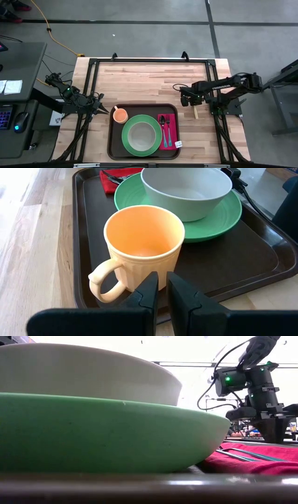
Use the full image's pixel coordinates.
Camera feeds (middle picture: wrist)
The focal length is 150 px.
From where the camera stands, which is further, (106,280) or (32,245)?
(32,245)

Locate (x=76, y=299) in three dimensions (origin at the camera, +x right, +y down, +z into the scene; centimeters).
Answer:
(-9.3, 5.8, 18.8)

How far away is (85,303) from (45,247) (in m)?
0.150

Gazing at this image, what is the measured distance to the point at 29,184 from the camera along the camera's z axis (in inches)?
16.07

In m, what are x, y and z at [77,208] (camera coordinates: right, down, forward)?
(-0.150, -0.092, 0.309)

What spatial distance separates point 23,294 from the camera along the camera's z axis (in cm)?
20.9

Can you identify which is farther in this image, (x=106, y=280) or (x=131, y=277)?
(x=106, y=280)

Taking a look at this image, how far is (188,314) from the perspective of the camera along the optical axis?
64mm

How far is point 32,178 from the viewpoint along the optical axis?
43.3 cm

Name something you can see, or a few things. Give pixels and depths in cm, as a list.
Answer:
- cup (145, 242): 22.5 cm

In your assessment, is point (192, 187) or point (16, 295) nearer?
point (16, 295)

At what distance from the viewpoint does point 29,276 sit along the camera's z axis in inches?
8.98

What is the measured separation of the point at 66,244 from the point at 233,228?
1.072ft

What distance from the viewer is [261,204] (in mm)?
2057

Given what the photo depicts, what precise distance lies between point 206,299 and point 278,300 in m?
0.222

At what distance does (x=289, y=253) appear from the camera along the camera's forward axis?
25.0cm

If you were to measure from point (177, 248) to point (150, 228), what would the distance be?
2.65 inches

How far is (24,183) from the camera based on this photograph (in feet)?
1.336
